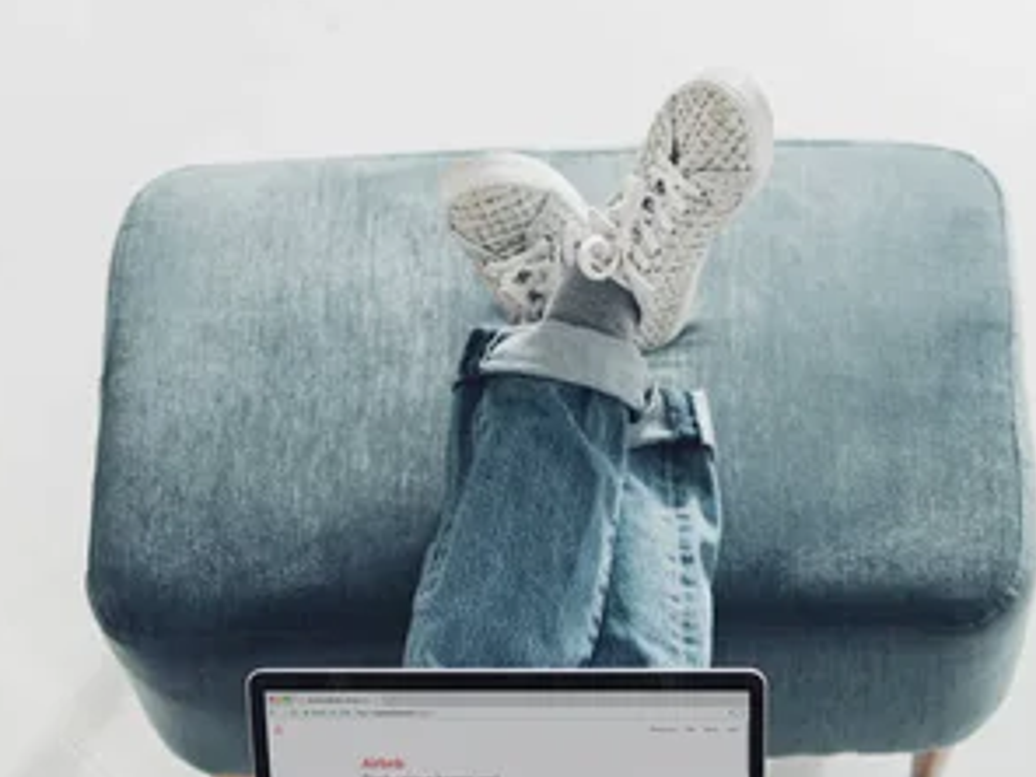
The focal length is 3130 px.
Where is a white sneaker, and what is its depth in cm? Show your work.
Pixel: (680, 197)
Endpoints: (642, 344), (740, 75)
Apparent size = √((740 - 642)² + (344 - 75)²) = 286 px
Actual size ≈ 19.2 cm
Distance = focal length · actual size / apparent size = 3130 · 19.2 / 286 = 210.1 cm
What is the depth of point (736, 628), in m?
2.151
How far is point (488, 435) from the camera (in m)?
2.065
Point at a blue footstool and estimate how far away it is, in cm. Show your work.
Pixel: (355, 439)
Endpoints: (103, 425), (1027, 446)
Apparent size = √((1027 - 103)² + (446 - 425)²) = 924 px
Actual size ≈ 64.1 cm
Distance = focal length · actual size / apparent size = 3130 · 64.1 / 924 = 217.1 cm
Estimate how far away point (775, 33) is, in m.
2.772
